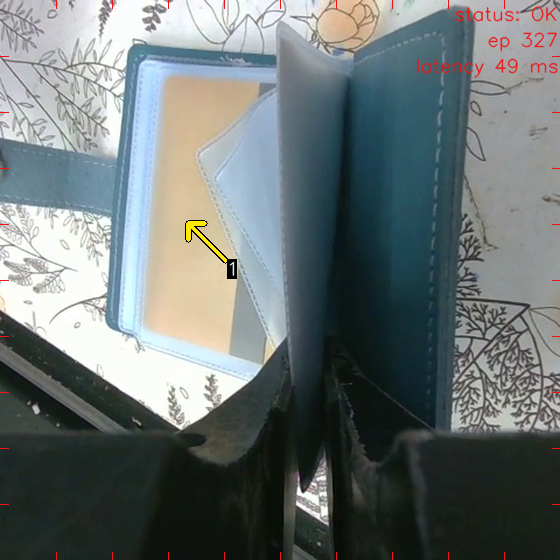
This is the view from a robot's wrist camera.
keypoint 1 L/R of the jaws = Left.
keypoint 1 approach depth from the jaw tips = 0.045 metres.
